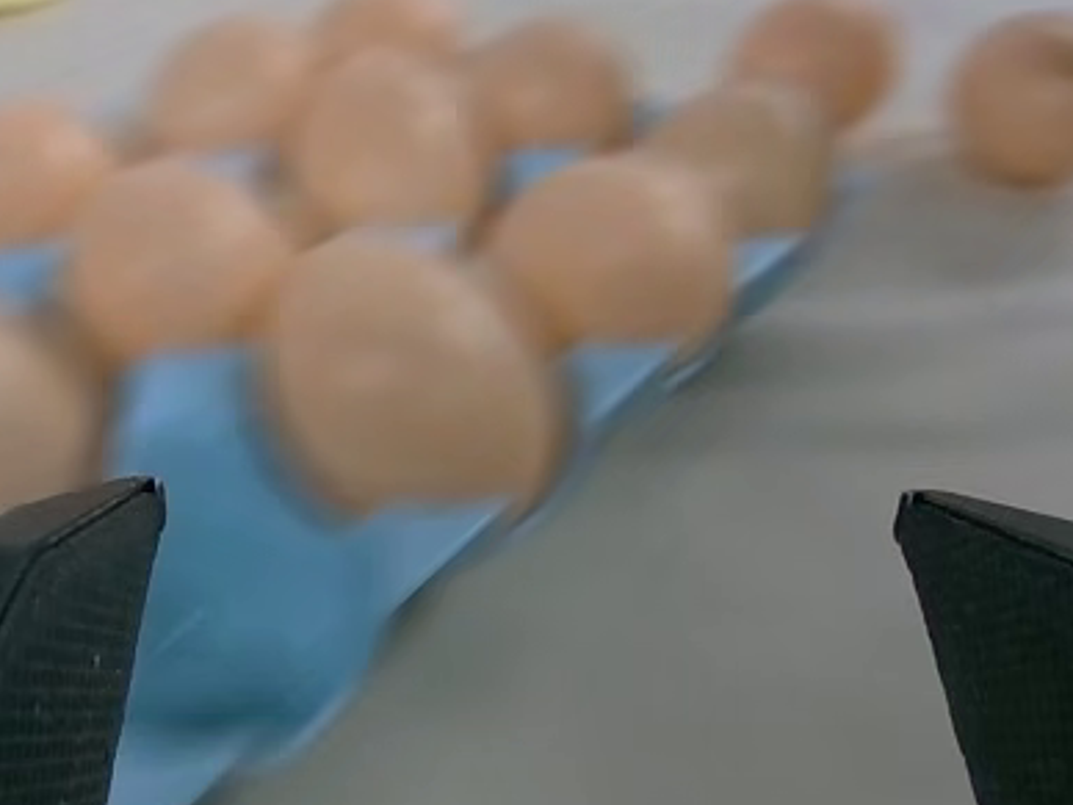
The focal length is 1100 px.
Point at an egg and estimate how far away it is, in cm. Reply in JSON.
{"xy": [1043, 87], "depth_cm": 25.9}
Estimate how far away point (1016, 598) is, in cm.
8.4
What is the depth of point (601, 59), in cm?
23.4
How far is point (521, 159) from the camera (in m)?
0.220
